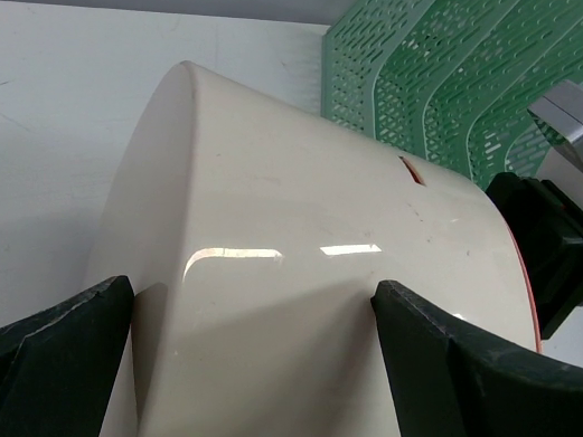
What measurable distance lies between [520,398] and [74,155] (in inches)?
14.87

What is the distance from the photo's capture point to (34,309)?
30.4 cm

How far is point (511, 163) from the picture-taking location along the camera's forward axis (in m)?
0.690

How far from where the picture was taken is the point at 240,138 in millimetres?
155

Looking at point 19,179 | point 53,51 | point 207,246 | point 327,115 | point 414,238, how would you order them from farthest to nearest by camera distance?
1. point 327,115
2. point 53,51
3. point 19,179
4. point 414,238
5. point 207,246

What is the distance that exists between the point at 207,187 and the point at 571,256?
0.208 metres

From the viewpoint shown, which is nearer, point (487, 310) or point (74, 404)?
point (74, 404)

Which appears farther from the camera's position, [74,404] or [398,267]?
[398,267]

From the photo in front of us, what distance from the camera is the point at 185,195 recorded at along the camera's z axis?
0.134 meters

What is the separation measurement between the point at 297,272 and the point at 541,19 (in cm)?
62.6

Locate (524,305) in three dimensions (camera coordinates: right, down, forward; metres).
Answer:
(0.103, 0.039, 0.198)

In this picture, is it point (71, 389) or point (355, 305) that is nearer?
point (71, 389)

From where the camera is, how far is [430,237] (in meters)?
0.181

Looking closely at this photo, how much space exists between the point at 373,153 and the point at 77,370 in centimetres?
14.3

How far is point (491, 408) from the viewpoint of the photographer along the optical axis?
0.239 feet

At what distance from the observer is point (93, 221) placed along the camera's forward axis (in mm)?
352

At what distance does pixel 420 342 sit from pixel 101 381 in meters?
0.087

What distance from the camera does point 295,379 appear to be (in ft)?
0.444

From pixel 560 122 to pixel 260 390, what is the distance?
20.9 cm

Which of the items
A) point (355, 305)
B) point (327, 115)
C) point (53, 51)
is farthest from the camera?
point (327, 115)

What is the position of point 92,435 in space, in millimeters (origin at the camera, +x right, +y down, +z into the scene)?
(-54, 59, 112)

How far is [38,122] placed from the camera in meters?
0.356

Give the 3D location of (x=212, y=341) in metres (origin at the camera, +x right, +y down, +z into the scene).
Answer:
(-0.023, 0.035, 0.122)
